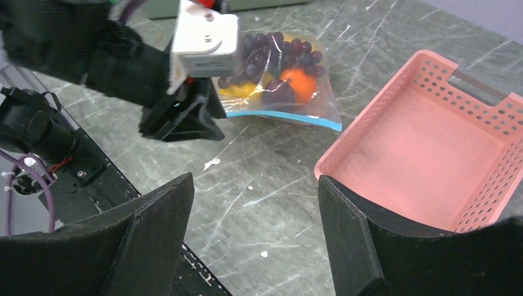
- the pink perforated plastic basket near [425, 155] forward distance from tips along the approach axis: 19.6 cm
- L/R of the pink perforated plastic basket near [425, 155] w.r.t. gripper: right
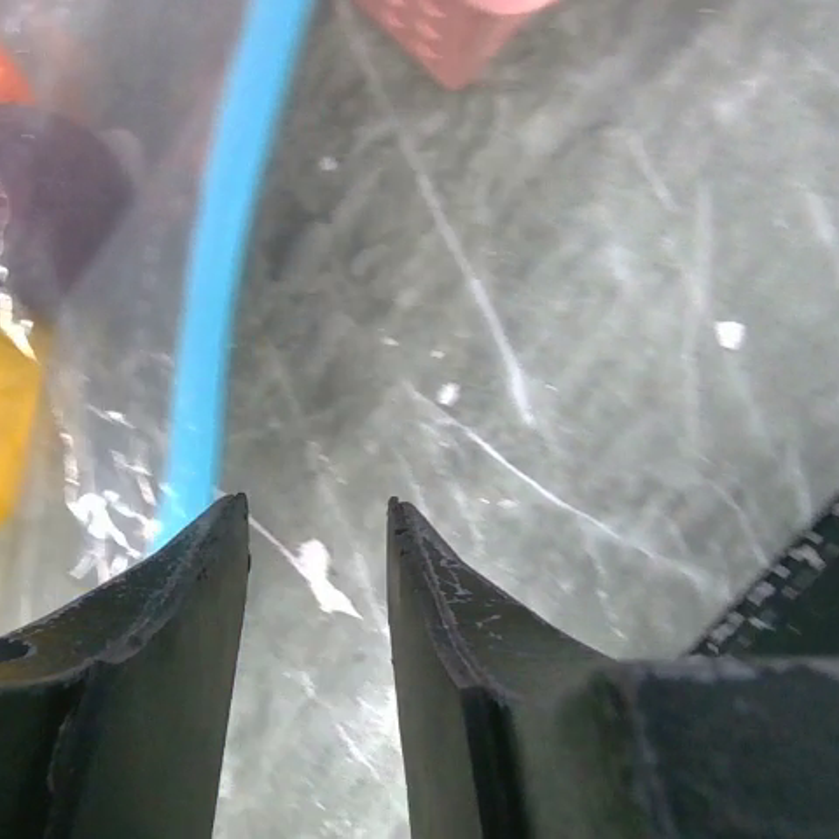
- the pink perforated plastic basket near [450, 34] forward distance from tips along the approach axis: 14.9 cm
- L/R of the pink perforated plastic basket near [450, 34] w.r.t. gripper: right
